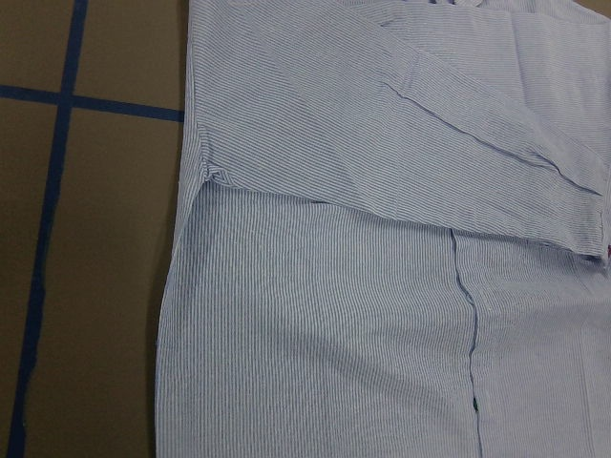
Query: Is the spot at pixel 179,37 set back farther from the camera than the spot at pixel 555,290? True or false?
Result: False.
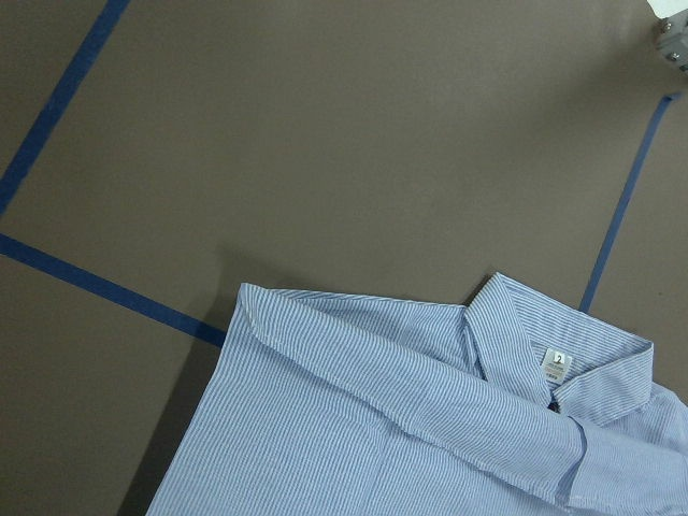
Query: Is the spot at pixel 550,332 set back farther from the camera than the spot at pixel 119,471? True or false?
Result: True.
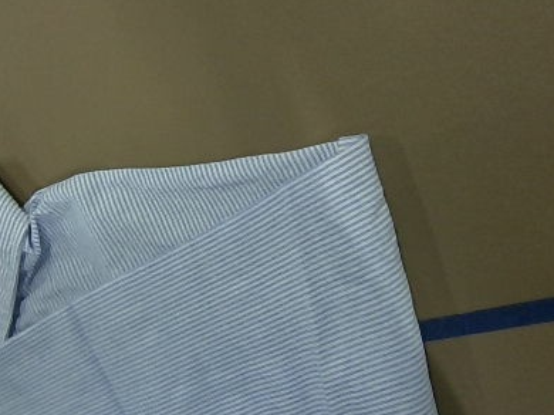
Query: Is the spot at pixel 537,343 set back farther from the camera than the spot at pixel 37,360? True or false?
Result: False.
